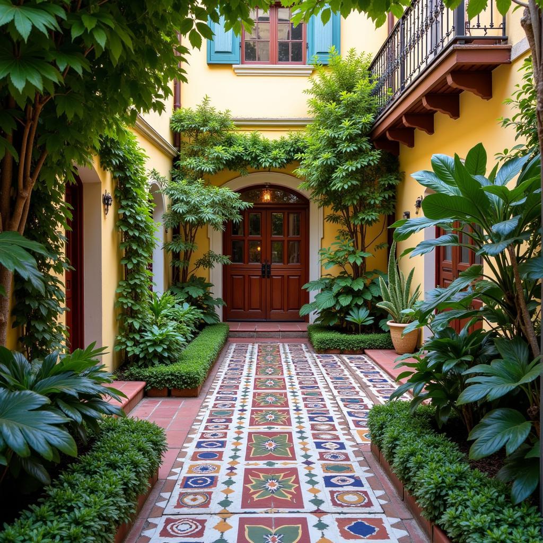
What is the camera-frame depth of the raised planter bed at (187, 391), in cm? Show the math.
Edges: (169, 395), (200, 391)
Physical span across the line of sight ~ 33.8 cm
Span in pixels = sqrt((200 - 169)**2 + (395 - 391)**2) = 31 px
Focal length ~ 510 px
Distance from the camera = focal length * physical span / span in pixels = 510 * 33.8 / 31 = 556.1 cm
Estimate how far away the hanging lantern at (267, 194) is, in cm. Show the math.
Edges: (267, 185), (266, 203)
Physical span across the line of sight ~ 35.1 cm
Span in pixels = sqrt((267 - 266)**2 + (203 - 185)**2) = 18 px
Distance from the camera = focal length * physical span / span in pixels = 510 * 35.1 / 18 = 994.5 cm
